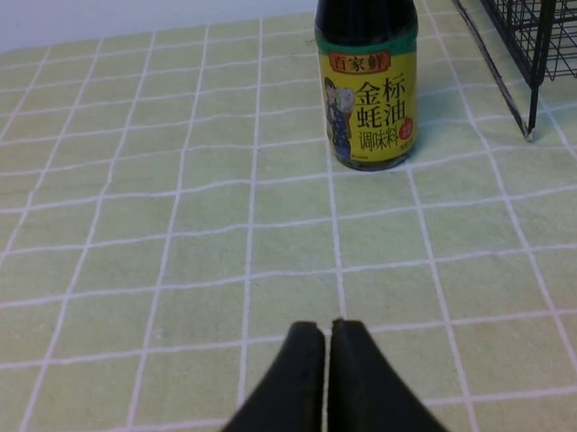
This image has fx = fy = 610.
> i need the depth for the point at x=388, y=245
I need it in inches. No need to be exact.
It's roughly 13 inches from the lens.
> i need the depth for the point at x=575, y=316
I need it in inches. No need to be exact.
It's roughly 11 inches from the lens.
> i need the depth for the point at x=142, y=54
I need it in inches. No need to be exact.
It's roughly 21 inches from the lens.
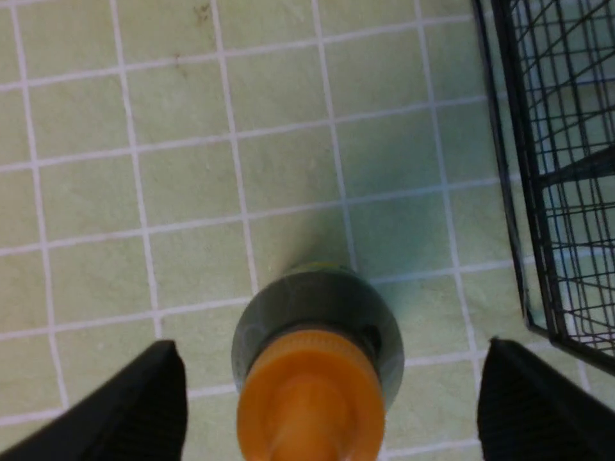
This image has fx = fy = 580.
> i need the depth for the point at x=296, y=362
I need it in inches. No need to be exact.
It's roughly 4 inches from the lens.
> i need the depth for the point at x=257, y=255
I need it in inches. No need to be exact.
It's roughly 11 inches from the lens.
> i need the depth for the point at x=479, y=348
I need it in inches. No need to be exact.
It's roughly 10 inches from the lens.
